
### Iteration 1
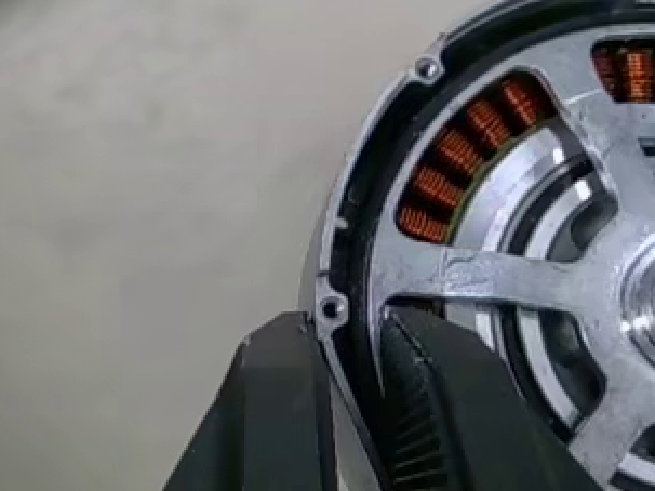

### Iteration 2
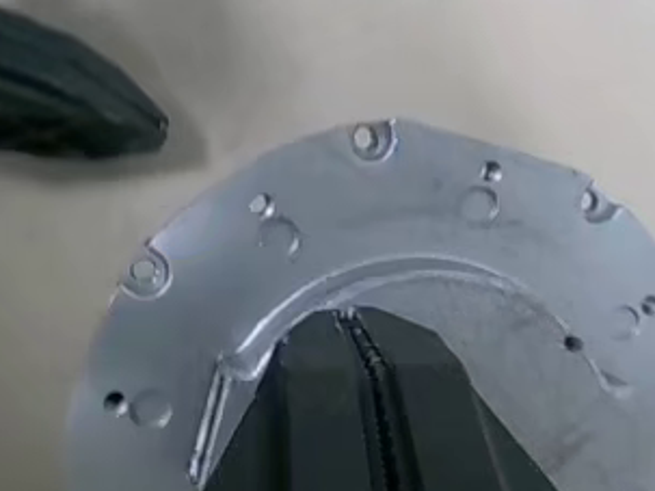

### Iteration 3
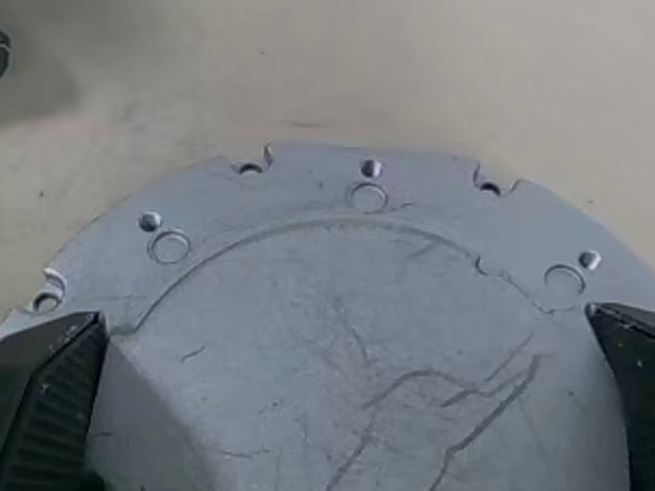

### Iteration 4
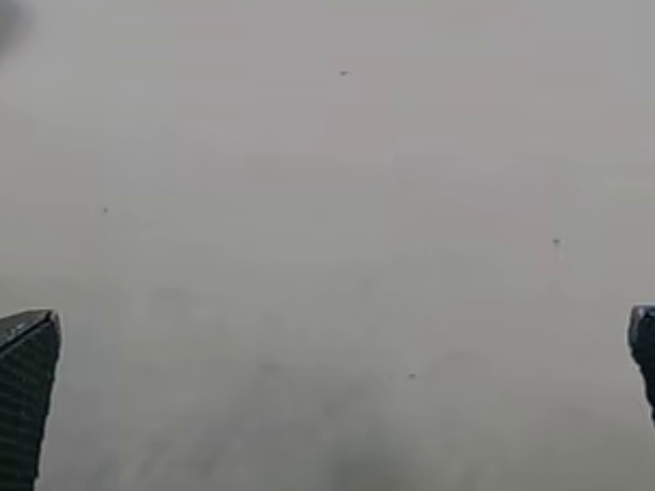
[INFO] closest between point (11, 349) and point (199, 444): Point (11, 349)
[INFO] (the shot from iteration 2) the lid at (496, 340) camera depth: 4.3 inches
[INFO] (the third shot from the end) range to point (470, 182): 4.3 inches
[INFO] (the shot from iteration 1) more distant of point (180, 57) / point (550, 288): Point (180, 57)
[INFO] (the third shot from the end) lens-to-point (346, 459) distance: 2.7 inches
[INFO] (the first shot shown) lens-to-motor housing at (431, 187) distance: 4.2 inches
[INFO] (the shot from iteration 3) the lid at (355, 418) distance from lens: 3.7 inches
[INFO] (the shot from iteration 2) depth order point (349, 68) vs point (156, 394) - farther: Point (349, 68)
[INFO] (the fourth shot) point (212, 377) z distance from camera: 6.5 inches
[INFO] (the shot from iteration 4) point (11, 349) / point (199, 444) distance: 3.0 inches
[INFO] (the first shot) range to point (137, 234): 5.6 inches
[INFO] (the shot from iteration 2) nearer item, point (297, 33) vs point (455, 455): Point (455, 455)
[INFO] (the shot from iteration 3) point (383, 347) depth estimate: 3.9 inches
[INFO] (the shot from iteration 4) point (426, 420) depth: 6.3 inches
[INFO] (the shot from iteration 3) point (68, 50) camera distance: 6.4 inches
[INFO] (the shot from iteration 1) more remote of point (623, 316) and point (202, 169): Point (202, 169)
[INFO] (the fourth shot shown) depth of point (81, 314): 7.0 inches
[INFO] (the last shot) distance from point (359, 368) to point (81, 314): 2.4 inches
